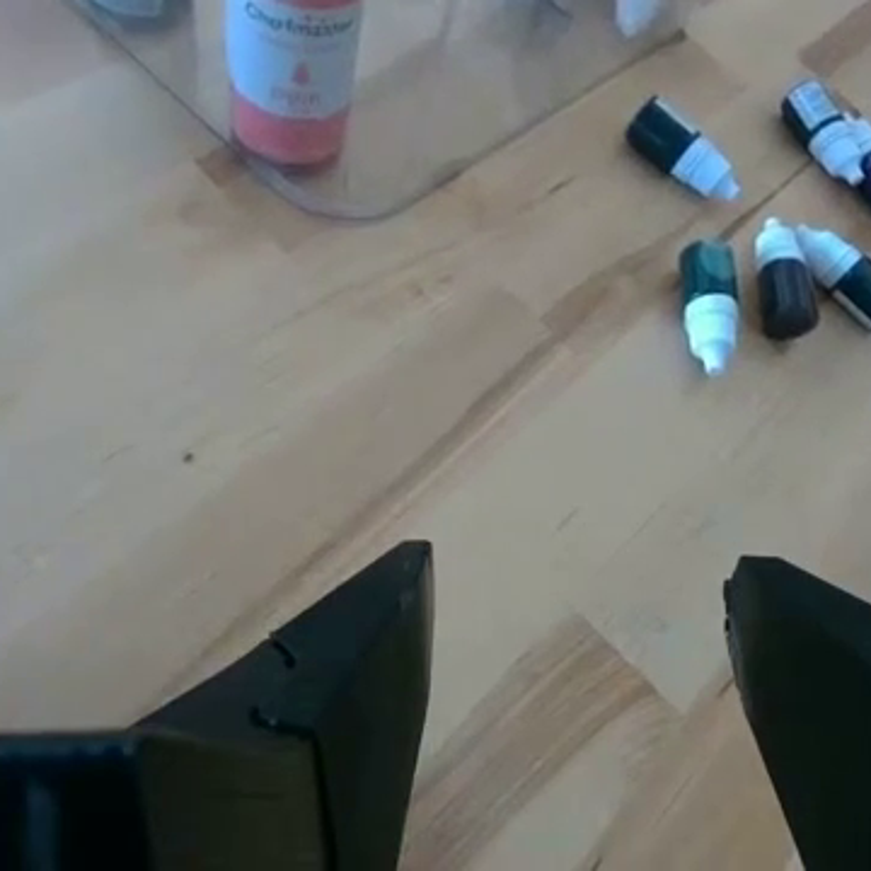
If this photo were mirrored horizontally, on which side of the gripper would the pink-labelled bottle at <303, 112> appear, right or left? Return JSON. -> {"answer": "right"}
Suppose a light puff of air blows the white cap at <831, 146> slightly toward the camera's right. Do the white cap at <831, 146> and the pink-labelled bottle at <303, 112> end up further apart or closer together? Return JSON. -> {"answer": "further apart"}
